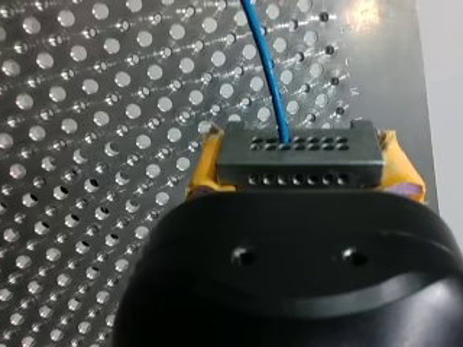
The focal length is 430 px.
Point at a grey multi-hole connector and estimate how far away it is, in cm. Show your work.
Location: (327, 158)
Edges: (218, 155), (380, 154)
Size in the image = √((380 − 218)² + (155 − 154)²) = 162 px
Real size ≈ 4.3 cm
Depth = focal length × real size / size in the image = 430 × 4.3 / 162 = 11.4 cm
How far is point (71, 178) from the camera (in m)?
0.28
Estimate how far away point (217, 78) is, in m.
0.28
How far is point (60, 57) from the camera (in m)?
0.26
